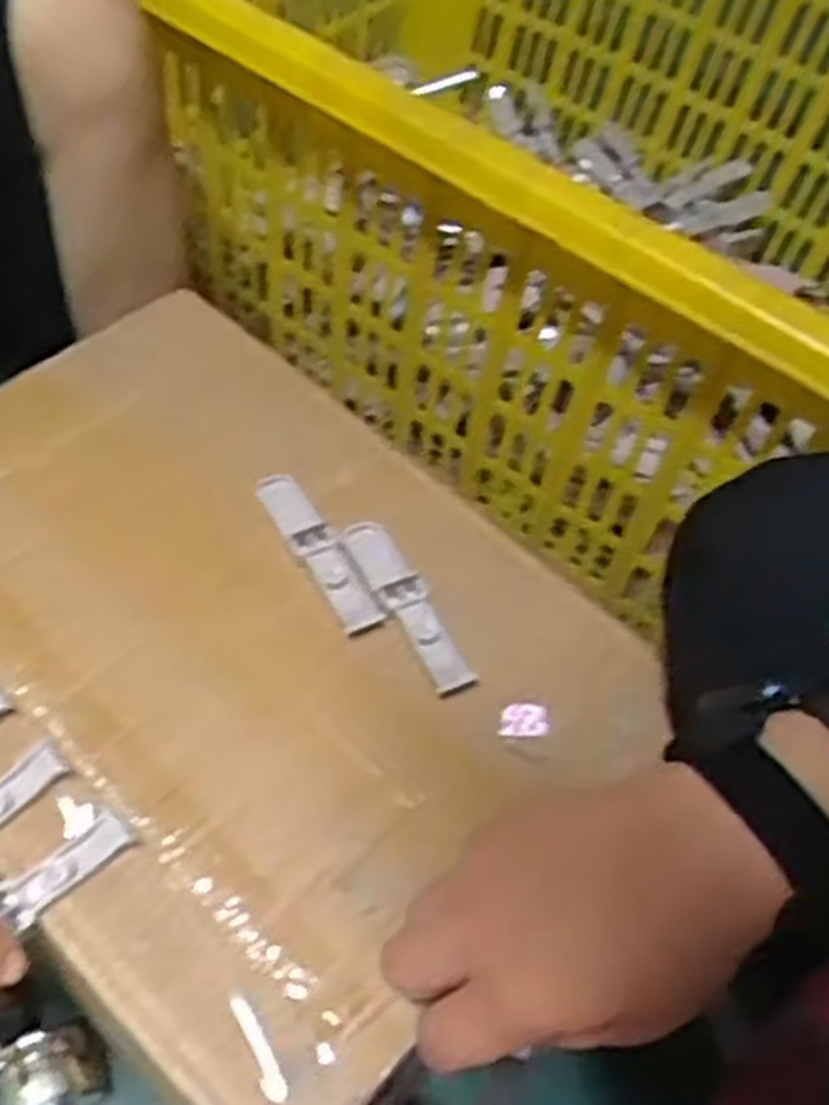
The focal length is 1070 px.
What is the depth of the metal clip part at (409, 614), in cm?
49.9
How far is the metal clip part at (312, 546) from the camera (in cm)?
51.5
